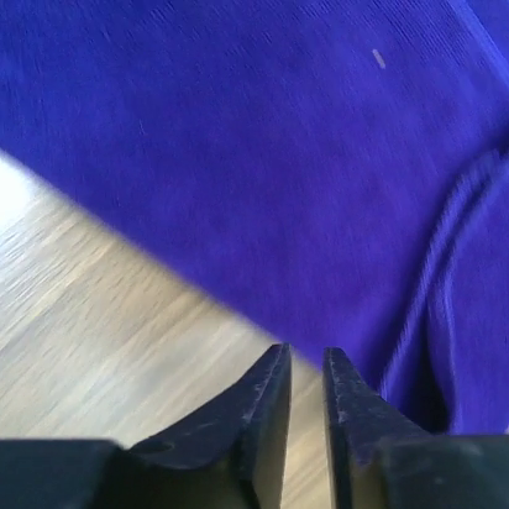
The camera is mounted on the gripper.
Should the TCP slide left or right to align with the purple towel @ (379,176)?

right

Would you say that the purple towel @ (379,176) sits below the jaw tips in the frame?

no

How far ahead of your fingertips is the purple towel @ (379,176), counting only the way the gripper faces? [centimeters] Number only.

6.7

